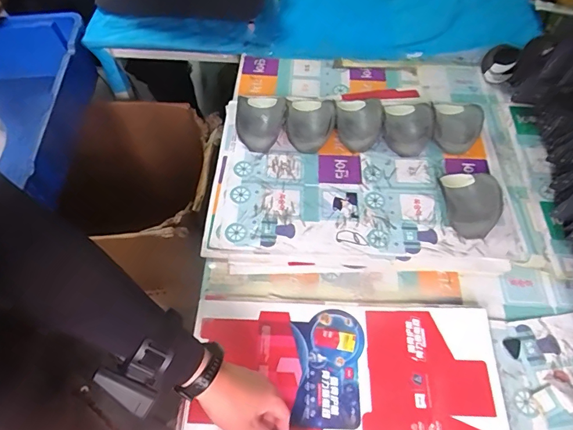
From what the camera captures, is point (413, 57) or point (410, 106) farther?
point (413, 57)

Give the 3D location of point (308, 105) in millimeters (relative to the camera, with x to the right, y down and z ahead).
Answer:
(51, -254, 964)

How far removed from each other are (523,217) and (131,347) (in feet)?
2.502

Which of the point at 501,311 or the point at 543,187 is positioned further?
the point at 543,187

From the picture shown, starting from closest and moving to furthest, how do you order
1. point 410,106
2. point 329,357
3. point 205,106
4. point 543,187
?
1. point 329,357
2. point 543,187
3. point 410,106
4. point 205,106

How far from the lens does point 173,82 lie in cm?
154.3

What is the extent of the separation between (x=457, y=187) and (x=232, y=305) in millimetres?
512

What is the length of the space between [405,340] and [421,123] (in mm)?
485

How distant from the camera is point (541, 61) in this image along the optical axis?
0.948m

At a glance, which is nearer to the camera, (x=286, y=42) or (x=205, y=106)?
(x=286, y=42)

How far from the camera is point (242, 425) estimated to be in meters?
0.474

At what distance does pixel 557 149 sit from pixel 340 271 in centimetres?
53.9

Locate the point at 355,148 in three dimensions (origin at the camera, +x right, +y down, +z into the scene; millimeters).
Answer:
(150, -145, 904)

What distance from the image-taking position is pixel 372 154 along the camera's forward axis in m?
0.888

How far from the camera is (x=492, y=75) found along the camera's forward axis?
107.4 cm

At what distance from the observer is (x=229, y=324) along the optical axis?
678 mm

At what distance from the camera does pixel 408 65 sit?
1.082m

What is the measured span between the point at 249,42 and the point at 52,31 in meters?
0.553

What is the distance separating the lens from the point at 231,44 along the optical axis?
111.7 centimetres

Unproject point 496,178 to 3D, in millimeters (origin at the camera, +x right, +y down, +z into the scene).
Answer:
(425, -74, 842)

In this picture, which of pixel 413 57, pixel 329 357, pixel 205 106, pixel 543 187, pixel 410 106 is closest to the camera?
pixel 329 357

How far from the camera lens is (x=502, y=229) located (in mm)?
800

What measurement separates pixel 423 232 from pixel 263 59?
608mm
